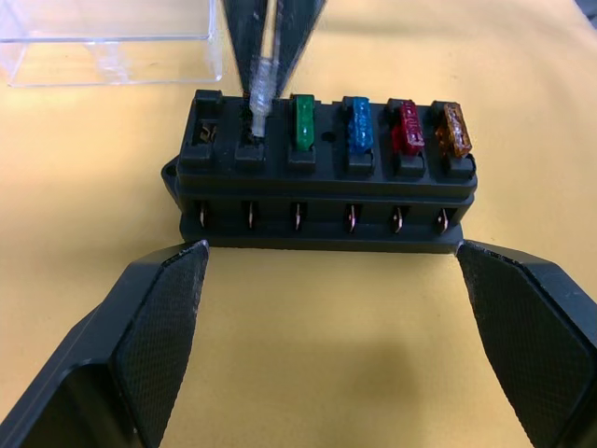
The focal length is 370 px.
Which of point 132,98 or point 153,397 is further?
point 132,98

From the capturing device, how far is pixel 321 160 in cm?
11.1

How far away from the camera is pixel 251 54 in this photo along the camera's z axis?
9.5 centimetres

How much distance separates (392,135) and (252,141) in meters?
0.04

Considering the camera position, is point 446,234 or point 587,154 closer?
point 446,234

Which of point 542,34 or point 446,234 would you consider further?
point 542,34

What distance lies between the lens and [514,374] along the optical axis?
0.07m

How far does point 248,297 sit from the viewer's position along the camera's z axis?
0.12 metres

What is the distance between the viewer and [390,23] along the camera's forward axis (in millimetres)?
200

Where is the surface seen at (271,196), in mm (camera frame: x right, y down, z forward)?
(-8, -7, 110)

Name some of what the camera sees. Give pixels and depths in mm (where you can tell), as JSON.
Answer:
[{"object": "pale grey fuse", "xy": [259, 89], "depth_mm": 99}, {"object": "clear cover", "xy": [112, 43]}]

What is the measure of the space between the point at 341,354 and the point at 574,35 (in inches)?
8.82

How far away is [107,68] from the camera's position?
0.554ft

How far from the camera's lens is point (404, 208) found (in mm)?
116

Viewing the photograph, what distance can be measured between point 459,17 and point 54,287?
0.24 metres

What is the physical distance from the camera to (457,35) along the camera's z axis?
0.20 meters

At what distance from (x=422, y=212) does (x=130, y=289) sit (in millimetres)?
86

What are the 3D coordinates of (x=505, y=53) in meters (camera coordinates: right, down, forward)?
(0.109, -0.088, 0.191)
